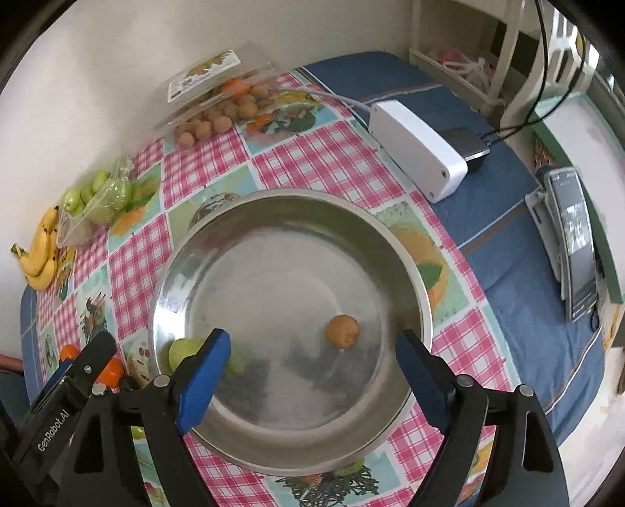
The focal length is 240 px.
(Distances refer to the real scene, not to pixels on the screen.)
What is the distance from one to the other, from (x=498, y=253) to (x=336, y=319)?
0.570 ft

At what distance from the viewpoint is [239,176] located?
0.25 m

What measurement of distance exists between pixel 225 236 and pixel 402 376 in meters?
0.19

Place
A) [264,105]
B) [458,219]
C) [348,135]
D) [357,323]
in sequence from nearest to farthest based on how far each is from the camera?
[357,323]
[458,219]
[348,135]
[264,105]

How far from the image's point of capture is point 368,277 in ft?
0.63

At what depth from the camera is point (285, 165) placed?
24.1 centimetres

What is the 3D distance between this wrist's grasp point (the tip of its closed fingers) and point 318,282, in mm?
77

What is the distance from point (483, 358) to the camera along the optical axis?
15.8cm

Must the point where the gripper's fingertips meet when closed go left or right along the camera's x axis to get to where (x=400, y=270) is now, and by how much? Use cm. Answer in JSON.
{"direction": "right", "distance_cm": 6.4}

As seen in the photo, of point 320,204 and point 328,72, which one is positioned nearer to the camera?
point 320,204

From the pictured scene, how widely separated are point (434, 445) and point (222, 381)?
19.7cm

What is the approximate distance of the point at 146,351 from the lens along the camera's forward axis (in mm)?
208

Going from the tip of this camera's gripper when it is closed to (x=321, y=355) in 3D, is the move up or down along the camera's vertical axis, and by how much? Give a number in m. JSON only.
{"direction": "down", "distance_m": 0.034}

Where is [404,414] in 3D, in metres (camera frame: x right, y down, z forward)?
(0.063, 0.100, 0.132)

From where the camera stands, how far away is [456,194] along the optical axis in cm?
20.6

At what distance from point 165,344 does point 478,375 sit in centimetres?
28.1

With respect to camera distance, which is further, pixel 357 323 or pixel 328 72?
pixel 328 72

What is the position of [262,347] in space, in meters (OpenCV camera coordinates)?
(-0.041, 0.068, 0.194)

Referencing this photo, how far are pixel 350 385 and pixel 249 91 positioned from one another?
344 mm

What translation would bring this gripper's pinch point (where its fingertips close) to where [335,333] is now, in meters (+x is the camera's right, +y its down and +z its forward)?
(0.016, 0.011, 0.041)

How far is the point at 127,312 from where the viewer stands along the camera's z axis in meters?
0.23

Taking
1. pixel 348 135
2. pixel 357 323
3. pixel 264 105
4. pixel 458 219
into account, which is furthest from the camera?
pixel 264 105

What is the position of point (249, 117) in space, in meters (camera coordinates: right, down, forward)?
(-0.085, -0.206, 0.273)

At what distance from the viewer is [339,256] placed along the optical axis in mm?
202

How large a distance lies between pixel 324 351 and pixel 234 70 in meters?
0.32

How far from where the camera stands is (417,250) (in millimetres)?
197

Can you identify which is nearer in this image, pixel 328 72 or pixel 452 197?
pixel 452 197
